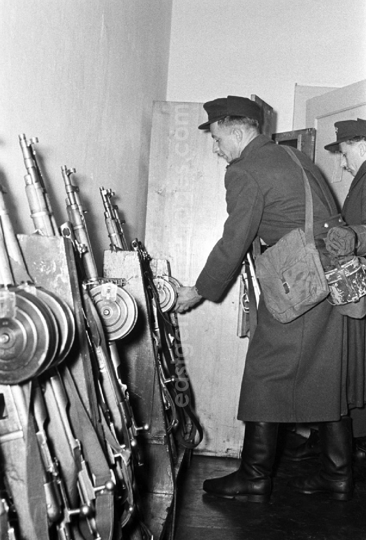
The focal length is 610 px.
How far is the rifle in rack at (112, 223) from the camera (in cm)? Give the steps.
Endpoints: (108, 188), (119, 250)
True size ≈ 22.7 cm
Apparent size = √((119 − 108)² + (250 − 188)²) = 63 px
Distance from the camera = focal length × true size / apparent size = 610 × 22.7 / 63 = 219.8 cm
